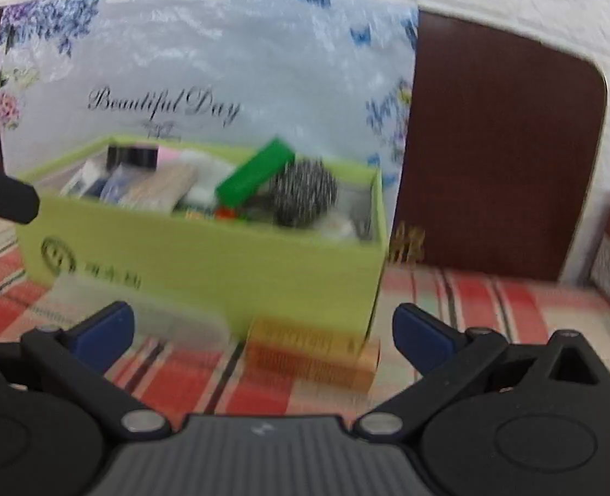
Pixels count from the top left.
- Depth estimate for the orange comb seen at (x=312, y=352), please. Use cm. Round it. Number only.
= 24
- Do you think the spot at pixel (x=118, y=395) or the spot at pixel (x=450, y=292) is closer to the camera?
= spot at pixel (x=118, y=395)
- What is the true 3D distance from the spot at pixel (x=602, y=271) to the orange comb seen at (x=312, y=352), in cm? Round it. Number only.
= 36
- Under 16 cm from the camera, the spot at pixel (x=150, y=56)?
= No.
- Give me the range from the camera to the spot at pixel (x=602, y=271). Use cm. Round it. Number only.
= 37
